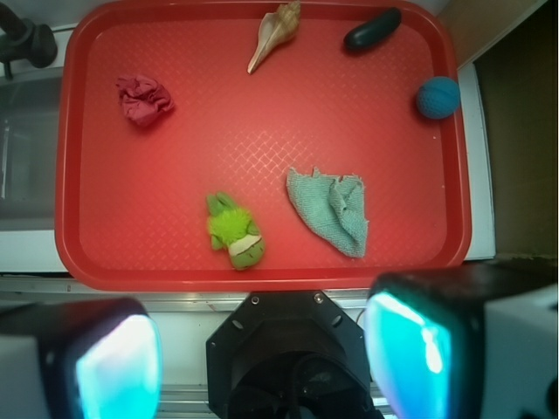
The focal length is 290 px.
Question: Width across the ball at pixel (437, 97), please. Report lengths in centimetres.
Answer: 4.0 centimetres

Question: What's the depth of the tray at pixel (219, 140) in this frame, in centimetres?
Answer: 29.1 centimetres

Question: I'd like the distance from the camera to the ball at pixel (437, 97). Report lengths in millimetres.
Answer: 263 millimetres

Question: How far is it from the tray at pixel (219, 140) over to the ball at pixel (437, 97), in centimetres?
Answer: 21.5 centimetres

